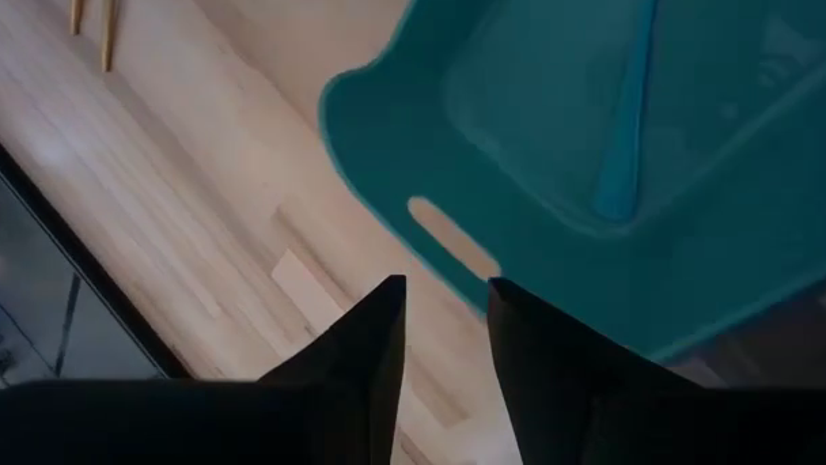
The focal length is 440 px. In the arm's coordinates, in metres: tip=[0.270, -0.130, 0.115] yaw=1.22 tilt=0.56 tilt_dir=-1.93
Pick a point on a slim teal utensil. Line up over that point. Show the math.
Slim teal utensil: pixel (616, 201)
Where the gripper would land: (574, 190)
Error right in the picture: about 0.019 m
Error up in the picture: about -0.003 m
Picture right, in the arm's axes = (cos(yaw), sin(yaw)) = (cos(1.22), sin(1.22)) = (0.344, 0.939)
Picture up, in the arm's axes = (-sin(yaw), cos(yaw)) = (-0.939, 0.344)
Move = error right * picture right + error up * picture up = 0.019 * (0.344, 0.939) + (-0.003) * (-0.939, 0.344) = (0.009, 0.017) m
Goal = tip + move = (0.270, -0.130) + (0.009, 0.017) = (0.279, -0.113) m
Length of the move = sqrt(0.009^2 + 0.017^2) = 0.019 m
Lined up to begin with (within 0.02 m)? 0.019 < 0.02, so yes
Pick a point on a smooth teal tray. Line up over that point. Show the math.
Smooth teal tray: pixel (480, 123)
Where the gripper would land: (574, 190)
Error right in the picture: about -0.047 m
Error up in the picture: about 0.029 m
Picture right, in the arm's axes = (cos(yaw), sin(yaw)) = (cos(1.22), sin(1.22)) = (0.344, 0.939)
Picture up, in the arm's axes = (-sin(yaw), cos(yaw)) = (-0.939, 0.344)
Move = error right * picture right + error up * picture up = -0.047 * (0.344, 0.939) + 0.029 * (-0.939, 0.344) = (-0.043, -0.034) m
Goal = tip + move = (0.270, -0.130) + (-0.043, -0.034) = (0.227, -0.164) m
Length of the move = sqrt((-0.043)^2 + (-0.034)^2) = 0.055 m
Lined up to begin with (within 0.02 m)? 0.055 >= 0.02, so no
